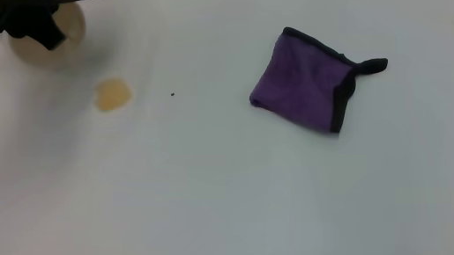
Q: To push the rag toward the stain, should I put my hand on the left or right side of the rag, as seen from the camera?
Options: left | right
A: right
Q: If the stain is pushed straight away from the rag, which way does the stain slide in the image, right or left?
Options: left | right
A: left
